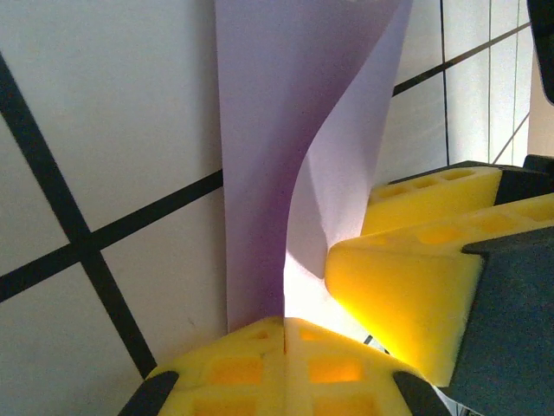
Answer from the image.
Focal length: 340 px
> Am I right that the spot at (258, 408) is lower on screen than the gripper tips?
Yes.
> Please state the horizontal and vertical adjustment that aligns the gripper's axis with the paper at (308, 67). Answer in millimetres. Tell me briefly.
It's 8 mm to the right and 65 mm up.
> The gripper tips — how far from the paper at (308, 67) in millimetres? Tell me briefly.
77 mm.
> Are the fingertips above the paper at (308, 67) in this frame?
No.
